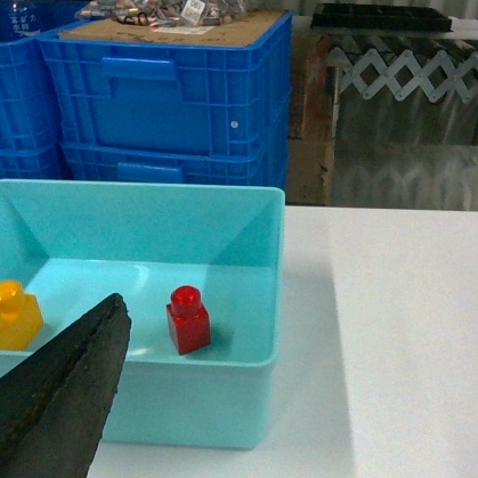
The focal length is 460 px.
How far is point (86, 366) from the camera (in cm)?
8.0
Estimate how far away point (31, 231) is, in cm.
51.5
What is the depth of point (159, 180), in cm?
69.8
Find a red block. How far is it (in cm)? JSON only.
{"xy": [188, 319], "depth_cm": 39.3}
